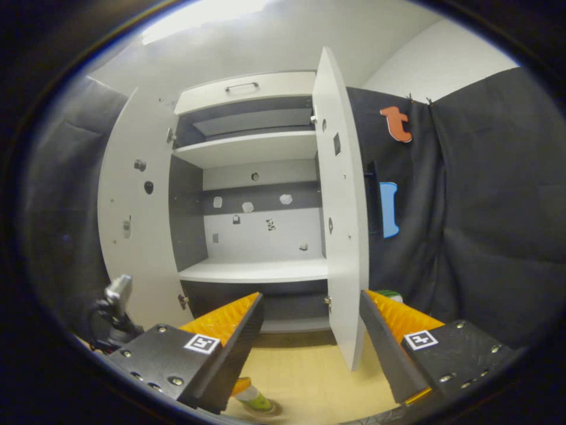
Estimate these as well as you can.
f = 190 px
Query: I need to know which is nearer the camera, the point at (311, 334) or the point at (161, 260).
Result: the point at (161, 260)
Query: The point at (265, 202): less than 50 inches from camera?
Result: yes
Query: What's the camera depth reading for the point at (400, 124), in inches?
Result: 32.2 inches
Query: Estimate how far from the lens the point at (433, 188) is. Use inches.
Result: 31.1 inches
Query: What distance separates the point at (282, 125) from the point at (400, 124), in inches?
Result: 26.8 inches
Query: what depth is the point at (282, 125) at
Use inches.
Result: 29.6 inches
